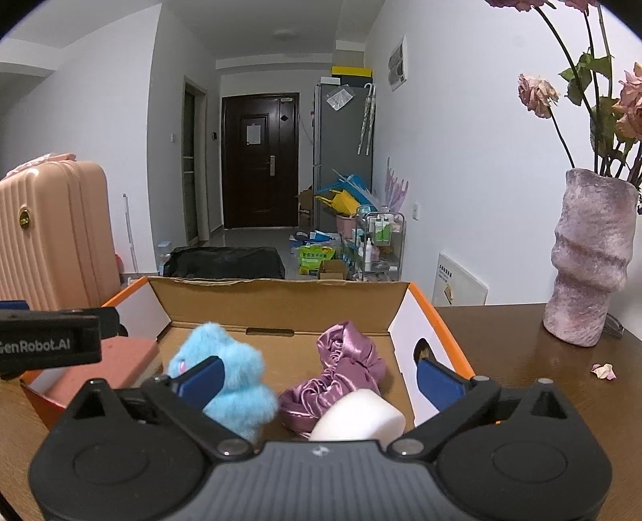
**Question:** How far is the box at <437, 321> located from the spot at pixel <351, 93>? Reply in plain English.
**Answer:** The distance from the box at <437, 321> to the spot at pixel <351, 93> is 2.79 m.

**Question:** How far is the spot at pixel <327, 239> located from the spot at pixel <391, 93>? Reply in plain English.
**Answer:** The distance from the spot at pixel <327, 239> to the spot at pixel <391, 93> is 1.39 m.

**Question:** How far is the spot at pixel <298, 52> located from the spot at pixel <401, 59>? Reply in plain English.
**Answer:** The distance from the spot at pixel <298, 52> to the spot at pixel <401, 59> is 2.67 m.

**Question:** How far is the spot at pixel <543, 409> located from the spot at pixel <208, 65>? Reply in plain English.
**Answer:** The distance from the spot at pixel <543, 409> to the spot at pixel <208, 65> is 4.50 m.

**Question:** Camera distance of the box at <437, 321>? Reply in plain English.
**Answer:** The box at <437, 321> appears at a camera distance of 0.24 m.

